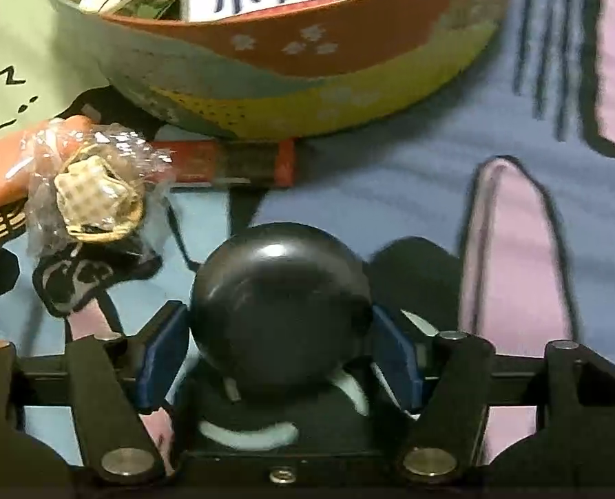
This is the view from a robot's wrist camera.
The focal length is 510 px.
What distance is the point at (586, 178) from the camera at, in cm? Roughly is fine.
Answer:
21 centimeters
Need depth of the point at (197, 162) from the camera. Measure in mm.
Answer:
235 millimeters
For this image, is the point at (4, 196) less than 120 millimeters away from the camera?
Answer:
no
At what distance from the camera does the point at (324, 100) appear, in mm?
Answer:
208 millimeters
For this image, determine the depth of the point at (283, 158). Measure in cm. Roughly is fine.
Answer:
23 centimeters
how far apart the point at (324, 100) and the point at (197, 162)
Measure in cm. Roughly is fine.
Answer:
7 centimeters
